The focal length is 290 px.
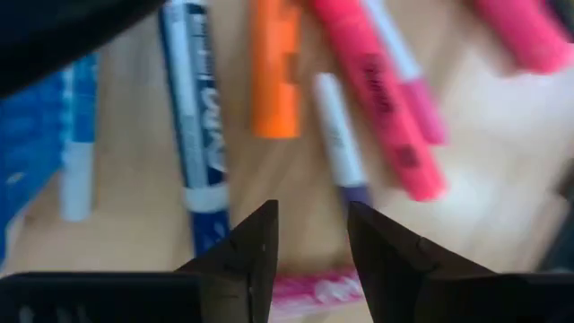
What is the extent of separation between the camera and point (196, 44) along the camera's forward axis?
3.97 inches

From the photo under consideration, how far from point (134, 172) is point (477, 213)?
0.182 m

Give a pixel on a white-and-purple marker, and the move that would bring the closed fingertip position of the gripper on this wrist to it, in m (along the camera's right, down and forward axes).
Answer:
(336, 144), offset (0.011, -0.028, 0.017)

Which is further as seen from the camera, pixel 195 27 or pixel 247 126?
pixel 247 126

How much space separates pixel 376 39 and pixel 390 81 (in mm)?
17

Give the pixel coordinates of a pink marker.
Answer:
(314, 289)

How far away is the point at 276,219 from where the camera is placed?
9.2 centimetres

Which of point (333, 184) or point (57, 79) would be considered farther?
point (333, 184)

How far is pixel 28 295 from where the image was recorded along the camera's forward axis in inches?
1.40

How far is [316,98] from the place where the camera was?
5.04 inches

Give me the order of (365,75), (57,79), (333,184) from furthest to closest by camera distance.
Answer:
(333,184)
(365,75)
(57,79)

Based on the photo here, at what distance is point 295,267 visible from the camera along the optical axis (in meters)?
0.144

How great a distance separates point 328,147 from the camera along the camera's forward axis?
0.437 feet

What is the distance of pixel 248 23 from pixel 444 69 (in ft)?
0.318

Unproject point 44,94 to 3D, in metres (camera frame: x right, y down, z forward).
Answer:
(-0.082, -0.023, 0.096)

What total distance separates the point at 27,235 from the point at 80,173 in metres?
0.034

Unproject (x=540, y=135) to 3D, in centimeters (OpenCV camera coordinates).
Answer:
(14.7, -1.7, 16.8)

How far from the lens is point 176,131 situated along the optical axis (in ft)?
0.355

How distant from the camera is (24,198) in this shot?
10.0 centimetres
